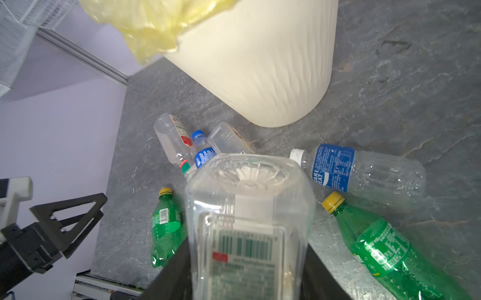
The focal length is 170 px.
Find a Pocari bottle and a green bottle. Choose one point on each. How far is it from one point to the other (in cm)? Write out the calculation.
Pocari bottle: pixel (384, 178), depth ≈ 21.1 cm
Green bottle: pixel (378, 245), depth ≈ 19.8 cm
Gap in the image plane ≈ 7.4 cm
Depth gap = 21.1 - 19.8 = 1.3 cm
Straight-line distance = sqrt(gap in the image plane^2 + depth gap^2) = sqrt(7.4^2 + 1.3^2) = 7.5 cm
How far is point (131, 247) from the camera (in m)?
0.477
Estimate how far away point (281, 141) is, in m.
0.349
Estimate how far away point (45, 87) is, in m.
0.570
